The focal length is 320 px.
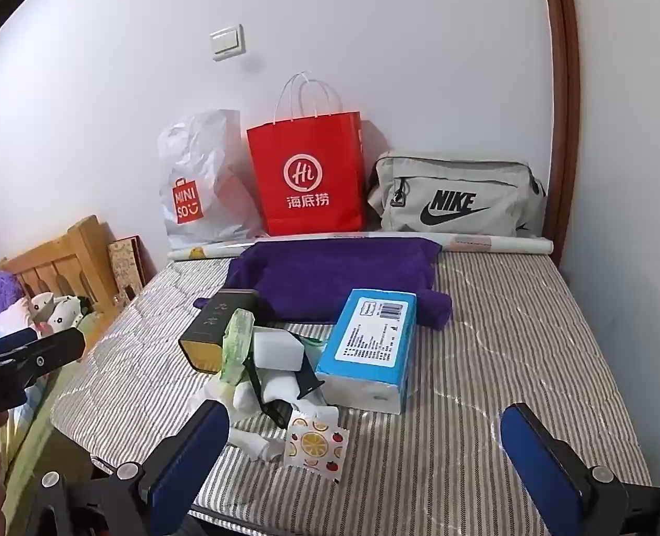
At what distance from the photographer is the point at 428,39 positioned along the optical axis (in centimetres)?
57.6

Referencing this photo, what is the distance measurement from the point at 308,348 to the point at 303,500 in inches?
7.56

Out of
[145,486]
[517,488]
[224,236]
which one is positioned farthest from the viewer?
[224,236]

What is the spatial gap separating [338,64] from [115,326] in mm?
754

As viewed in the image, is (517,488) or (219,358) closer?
(517,488)

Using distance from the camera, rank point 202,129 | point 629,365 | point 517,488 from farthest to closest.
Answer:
point 202,129 → point 629,365 → point 517,488

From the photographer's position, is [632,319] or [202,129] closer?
[632,319]

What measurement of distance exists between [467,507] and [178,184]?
0.792 meters

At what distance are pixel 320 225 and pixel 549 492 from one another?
697 millimetres

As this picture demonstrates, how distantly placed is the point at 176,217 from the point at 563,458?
32.03 inches

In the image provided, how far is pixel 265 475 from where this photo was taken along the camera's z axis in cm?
27.7

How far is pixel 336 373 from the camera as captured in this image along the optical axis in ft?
1.027

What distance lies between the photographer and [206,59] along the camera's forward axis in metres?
0.670

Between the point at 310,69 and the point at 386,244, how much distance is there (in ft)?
1.527

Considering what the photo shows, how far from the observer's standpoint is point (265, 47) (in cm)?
64.4

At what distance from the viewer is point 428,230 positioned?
0.633 m

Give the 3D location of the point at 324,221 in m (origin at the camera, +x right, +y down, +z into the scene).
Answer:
(-0.013, -0.106, 0.723)

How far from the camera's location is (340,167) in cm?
65.6

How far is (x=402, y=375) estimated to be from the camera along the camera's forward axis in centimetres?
31.0

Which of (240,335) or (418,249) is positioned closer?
(240,335)

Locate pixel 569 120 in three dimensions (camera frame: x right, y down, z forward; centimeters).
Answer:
(54.5, -38.0, 54.4)

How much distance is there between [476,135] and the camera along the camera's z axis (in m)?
0.668

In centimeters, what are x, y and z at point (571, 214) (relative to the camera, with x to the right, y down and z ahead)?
(59.4, -15.9, 63.1)
